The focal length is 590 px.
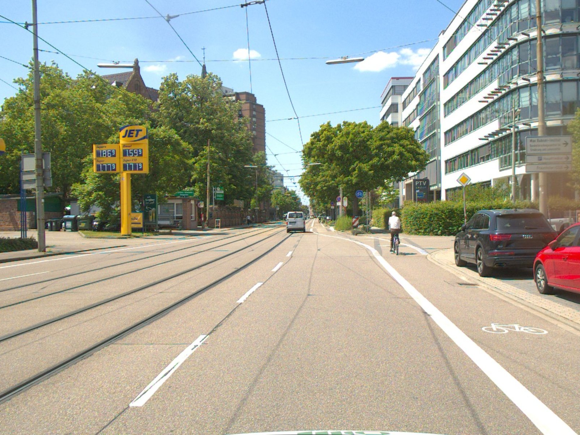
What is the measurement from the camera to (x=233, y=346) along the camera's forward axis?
22.9ft

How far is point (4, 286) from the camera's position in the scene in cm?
1363

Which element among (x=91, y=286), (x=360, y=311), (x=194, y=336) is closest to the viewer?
(x=194, y=336)

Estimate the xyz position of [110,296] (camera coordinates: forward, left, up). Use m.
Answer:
(11.52, 3.49, -1.47)

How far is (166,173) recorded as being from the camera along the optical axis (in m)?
54.1

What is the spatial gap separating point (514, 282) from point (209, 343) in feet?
29.8

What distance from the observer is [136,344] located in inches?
279

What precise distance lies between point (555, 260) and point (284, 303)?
5.33m

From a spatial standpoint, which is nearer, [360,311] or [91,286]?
[360,311]

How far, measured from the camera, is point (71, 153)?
64407mm

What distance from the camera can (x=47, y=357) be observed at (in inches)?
257

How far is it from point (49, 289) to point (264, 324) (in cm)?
666

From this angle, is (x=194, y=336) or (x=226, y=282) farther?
(x=226, y=282)

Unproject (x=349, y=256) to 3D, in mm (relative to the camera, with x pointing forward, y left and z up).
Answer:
(22295, -2269, -1403)

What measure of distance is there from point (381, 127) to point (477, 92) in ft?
36.2

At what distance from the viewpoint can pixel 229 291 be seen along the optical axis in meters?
12.0

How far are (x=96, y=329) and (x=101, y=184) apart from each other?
142ft

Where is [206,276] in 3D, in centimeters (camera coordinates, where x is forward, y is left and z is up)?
(1491, 212, -143)

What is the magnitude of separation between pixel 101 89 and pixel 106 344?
7149 cm

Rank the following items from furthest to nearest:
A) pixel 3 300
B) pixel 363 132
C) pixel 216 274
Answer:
pixel 363 132, pixel 216 274, pixel 3 300

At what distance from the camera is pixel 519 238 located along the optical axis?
14.5 metres

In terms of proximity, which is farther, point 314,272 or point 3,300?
point 314,272

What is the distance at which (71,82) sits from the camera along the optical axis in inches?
2755
